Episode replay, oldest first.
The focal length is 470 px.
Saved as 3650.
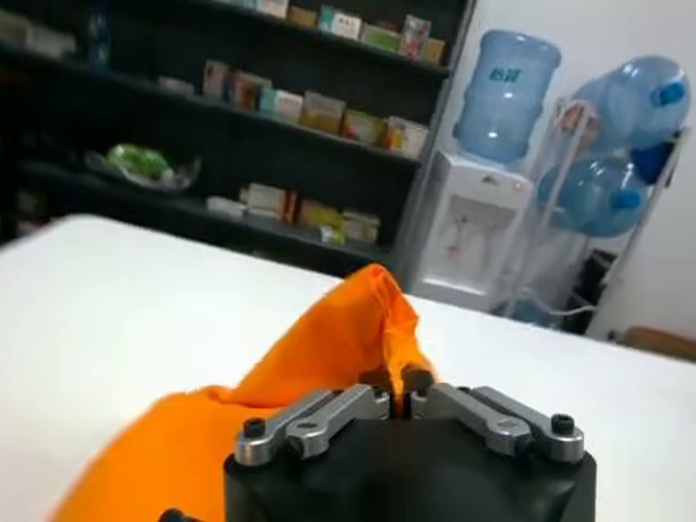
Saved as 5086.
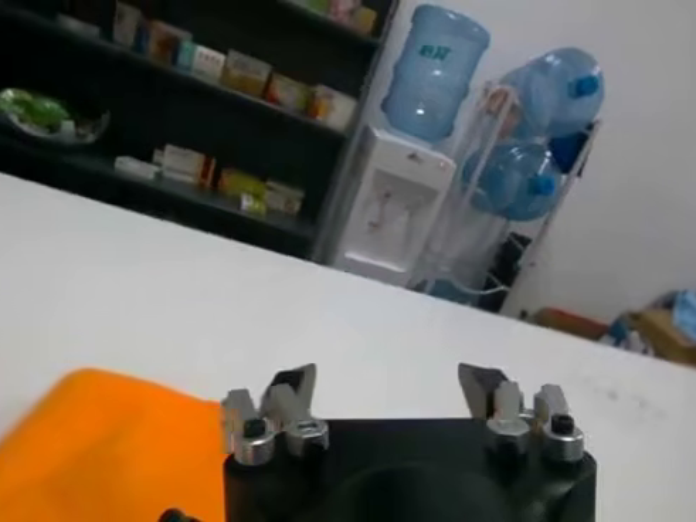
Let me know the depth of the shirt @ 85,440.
27 cm
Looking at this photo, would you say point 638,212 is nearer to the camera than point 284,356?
no
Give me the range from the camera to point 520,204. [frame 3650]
154 cm
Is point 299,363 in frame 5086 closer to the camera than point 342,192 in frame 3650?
yes
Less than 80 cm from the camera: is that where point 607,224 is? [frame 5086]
no
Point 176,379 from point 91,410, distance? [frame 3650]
7 cm
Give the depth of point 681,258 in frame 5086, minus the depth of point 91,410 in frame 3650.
184 cm
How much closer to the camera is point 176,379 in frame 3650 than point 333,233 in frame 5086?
132 cm
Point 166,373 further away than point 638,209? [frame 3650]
no
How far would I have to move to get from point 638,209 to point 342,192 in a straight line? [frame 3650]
106 cm
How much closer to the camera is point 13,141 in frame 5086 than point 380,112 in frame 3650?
33 cm
